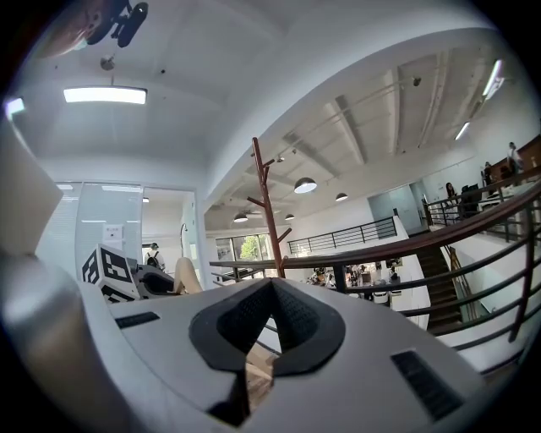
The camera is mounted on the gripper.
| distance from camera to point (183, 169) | 2.167 metres. |
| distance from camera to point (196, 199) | 2.207 metres. |
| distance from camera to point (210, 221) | 5.198 metres. |
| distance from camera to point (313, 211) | 6.658 metres. |
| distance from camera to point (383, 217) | 4.713 metres. |
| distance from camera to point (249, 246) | 6.757 metres. |
